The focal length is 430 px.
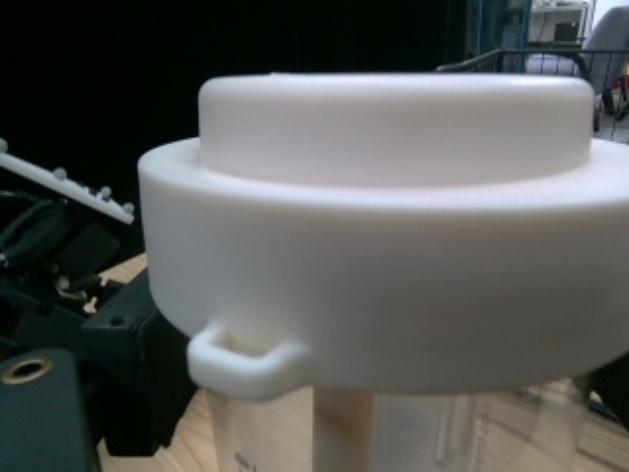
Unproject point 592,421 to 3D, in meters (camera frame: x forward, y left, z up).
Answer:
(0.216, -0.149, -0.099)

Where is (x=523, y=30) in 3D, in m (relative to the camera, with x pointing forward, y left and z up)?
(1.735, -0.888, 0.873)

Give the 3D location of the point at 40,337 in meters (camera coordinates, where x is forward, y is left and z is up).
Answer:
(0.208, 0.127, -0.047)

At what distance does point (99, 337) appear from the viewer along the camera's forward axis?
0.07 m

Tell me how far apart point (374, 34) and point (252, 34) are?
44.1 cm

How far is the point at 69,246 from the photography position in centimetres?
22.4

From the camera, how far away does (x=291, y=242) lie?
46mm

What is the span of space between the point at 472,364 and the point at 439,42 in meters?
1.46

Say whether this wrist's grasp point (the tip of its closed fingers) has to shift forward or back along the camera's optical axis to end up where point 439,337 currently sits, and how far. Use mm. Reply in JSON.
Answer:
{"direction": "back", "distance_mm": 65}

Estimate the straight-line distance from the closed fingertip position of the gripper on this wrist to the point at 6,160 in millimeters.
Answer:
176

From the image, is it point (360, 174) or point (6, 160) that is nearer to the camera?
point (360, 174)

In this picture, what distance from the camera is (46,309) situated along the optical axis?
207mm

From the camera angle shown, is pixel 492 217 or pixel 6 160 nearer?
pixel 492 217

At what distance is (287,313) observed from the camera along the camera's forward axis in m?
0.05

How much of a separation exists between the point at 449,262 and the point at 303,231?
0.051 ft

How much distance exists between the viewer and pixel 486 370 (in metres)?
0.05

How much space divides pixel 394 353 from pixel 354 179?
0.02 metres

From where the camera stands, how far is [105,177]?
3.450 ft

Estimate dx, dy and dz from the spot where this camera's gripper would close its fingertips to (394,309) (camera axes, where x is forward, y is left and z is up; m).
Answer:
(-0.065, 0.009, -0.002)

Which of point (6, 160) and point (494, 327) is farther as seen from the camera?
point (6, 160)

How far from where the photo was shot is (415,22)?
52.52 inches

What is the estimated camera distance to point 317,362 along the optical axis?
50mm
